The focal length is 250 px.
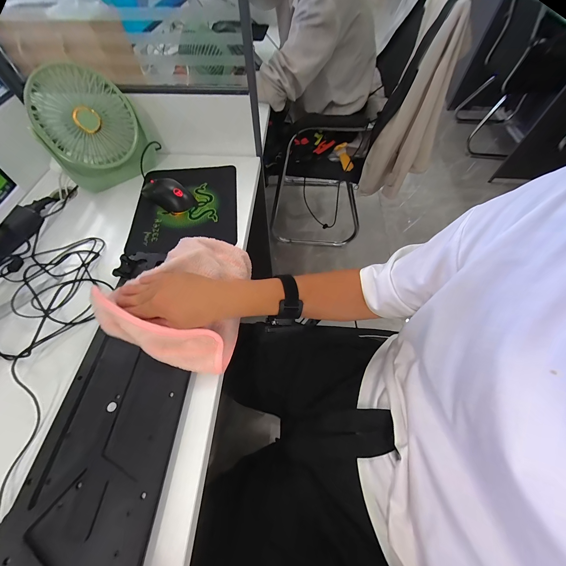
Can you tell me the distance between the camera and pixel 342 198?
1.82m

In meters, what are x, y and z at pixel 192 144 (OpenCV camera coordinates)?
(-0.220, -0.336, 0.603)

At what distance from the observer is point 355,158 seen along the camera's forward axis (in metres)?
1.09

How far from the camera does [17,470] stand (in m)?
0.30

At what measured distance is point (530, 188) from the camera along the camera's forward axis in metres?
0.22

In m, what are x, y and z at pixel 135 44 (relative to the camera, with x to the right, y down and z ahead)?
(-0.320, -0.518, 0.540)

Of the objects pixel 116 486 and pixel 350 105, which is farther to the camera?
pixel 350 105

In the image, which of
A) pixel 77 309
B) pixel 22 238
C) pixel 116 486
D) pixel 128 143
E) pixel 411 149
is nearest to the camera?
pixel 116 486

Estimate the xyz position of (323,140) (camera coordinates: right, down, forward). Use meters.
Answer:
(0.168, -0.593, 1.033)

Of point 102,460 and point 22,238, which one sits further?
point 22,238

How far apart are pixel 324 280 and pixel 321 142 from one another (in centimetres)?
89.4

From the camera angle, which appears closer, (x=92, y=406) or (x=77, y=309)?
(x=92, y=406)

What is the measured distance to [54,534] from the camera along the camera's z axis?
0.25 m

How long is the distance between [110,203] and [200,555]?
0.68 meters

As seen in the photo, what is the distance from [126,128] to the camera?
0.52m

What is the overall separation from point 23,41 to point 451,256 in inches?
31.73

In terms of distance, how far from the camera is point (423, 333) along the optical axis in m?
0.32

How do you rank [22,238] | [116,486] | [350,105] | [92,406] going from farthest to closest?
[350,105] → [22,238] → [92,406] → [116,486]

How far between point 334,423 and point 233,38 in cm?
68.7

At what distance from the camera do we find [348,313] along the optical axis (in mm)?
387

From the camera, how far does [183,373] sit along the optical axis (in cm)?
32.7

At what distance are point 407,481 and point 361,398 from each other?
0.12m

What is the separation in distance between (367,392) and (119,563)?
35.3 centimetres
